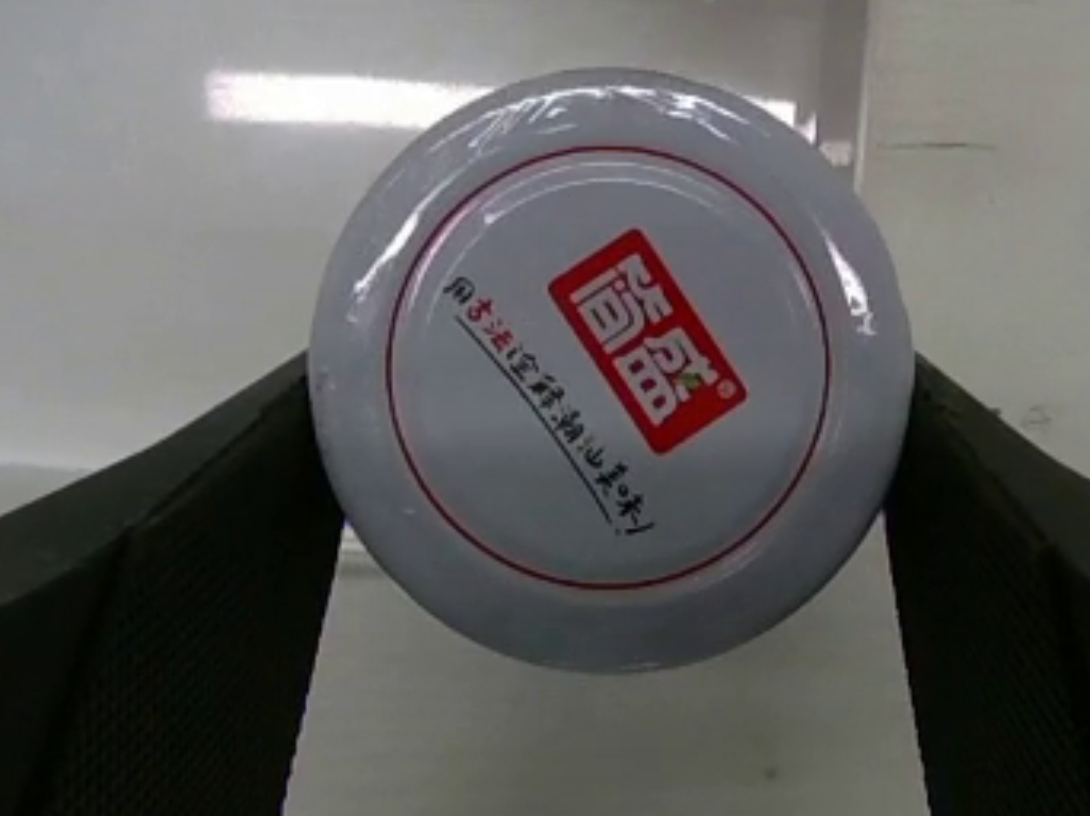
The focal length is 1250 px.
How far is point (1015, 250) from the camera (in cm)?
22.7
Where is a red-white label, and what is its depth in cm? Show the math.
Position in the image: (619, 301)
Endpoints: (591, 255), (705, 428)
Size in pixels = √((705 − 591)² + (428 − 255)²) = 207 px
Real size ≈ 2.1 cm
Depth = focal length × real size / size in pixels = 1250 × 2.1 / 207 = 12.7 cm
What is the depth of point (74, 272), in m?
0.217
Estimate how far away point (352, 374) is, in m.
0.123
